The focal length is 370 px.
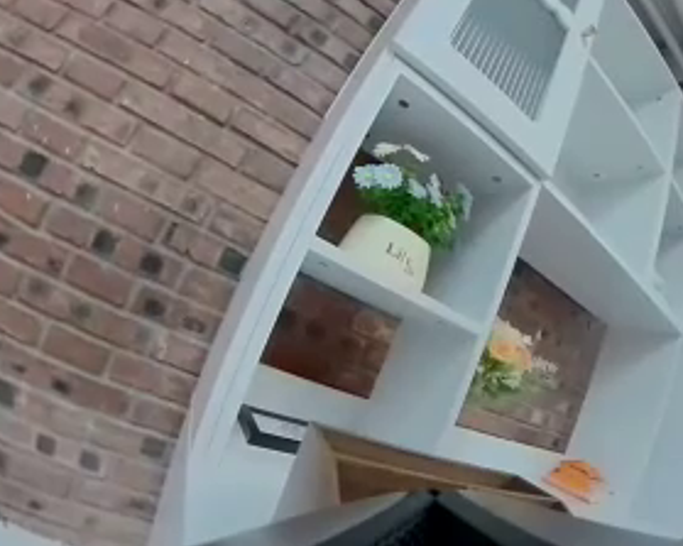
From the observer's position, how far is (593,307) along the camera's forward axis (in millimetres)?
870

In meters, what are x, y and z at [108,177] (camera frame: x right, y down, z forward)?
(-0.392, -0.162, 0.599)

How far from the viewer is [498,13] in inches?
18.67

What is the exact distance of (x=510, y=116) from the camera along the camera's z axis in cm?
47.1

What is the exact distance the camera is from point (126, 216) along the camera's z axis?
610 mm

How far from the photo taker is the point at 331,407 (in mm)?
622

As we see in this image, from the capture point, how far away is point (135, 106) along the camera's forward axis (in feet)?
2.000

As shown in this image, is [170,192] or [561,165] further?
[561,165]

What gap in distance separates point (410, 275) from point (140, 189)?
0.475 metres

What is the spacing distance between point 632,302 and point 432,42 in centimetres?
74.1

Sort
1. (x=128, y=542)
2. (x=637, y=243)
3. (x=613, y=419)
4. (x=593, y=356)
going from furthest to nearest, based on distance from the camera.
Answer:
(x=593, y=356) → (x=613, y=419) → (x=637, y=243) → (x=128, y=542)

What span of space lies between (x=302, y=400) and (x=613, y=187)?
3.021 feet

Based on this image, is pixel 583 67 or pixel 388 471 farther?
pixel 583 67

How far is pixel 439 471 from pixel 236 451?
0.249m

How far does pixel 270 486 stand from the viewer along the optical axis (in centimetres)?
35.6

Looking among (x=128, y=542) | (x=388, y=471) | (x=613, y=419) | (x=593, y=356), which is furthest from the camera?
(x=593, y=356)

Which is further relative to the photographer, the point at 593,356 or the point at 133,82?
the point at 593,356

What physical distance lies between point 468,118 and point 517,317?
2.051 ft

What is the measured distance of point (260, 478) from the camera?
0.361 meters

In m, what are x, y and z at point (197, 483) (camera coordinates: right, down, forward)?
(-0.142, 0.189, 0.313)

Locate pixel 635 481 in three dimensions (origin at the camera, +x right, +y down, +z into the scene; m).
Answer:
(0.728, 0.532, 0.655)

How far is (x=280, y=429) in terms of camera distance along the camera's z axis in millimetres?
501

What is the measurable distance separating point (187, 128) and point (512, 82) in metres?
0.538
